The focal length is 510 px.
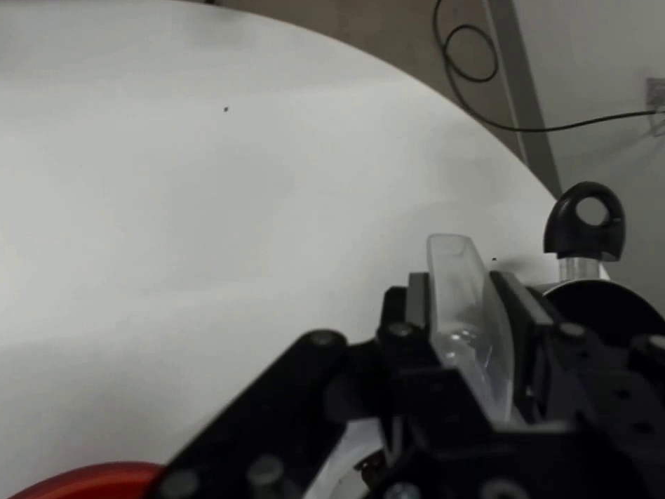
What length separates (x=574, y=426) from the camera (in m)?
0.10

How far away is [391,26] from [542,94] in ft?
1.71

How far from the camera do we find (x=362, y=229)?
404 millimetres

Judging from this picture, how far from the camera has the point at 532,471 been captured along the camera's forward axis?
0.281ft

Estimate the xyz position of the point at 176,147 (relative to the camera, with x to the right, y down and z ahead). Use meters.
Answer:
(-0.105, -0.069, 0.353)

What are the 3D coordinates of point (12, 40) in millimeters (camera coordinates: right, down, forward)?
(-193, -127, 323)

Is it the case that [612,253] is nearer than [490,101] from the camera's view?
Yes

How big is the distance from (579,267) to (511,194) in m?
0.14

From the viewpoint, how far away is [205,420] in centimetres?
33.0

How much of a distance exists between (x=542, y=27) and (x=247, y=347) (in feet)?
5.05

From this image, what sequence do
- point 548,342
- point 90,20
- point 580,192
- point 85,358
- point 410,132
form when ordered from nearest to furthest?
point 548,342, point 85,358, point 90,20, point 580,192, point 410,132

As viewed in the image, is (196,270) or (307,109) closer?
(196,270)

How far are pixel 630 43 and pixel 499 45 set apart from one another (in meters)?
0.46

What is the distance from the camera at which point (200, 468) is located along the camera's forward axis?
0.285 ft

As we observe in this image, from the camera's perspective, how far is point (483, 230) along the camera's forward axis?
459 millimetres

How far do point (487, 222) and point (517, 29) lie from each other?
1.40 metres

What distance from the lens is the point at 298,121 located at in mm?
396

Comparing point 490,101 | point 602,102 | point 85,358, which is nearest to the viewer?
point 85,358

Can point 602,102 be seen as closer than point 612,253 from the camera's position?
No

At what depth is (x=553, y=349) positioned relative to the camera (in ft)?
0.40

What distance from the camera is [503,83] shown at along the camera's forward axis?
1685 mm

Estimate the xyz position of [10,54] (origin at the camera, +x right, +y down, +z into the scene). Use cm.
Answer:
(-19.3, -11.7, 32.1)

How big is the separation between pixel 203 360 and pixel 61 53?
212 millimetres
